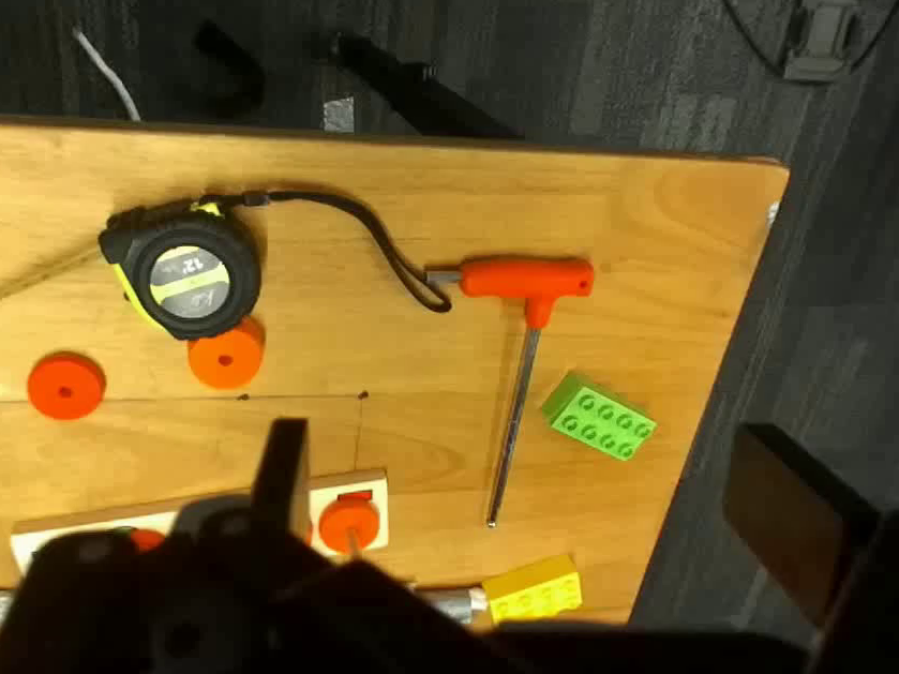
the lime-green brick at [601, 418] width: 4 cm
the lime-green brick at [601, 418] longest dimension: 7 cm
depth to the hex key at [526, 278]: 42 cm
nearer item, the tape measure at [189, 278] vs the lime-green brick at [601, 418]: the tape measure
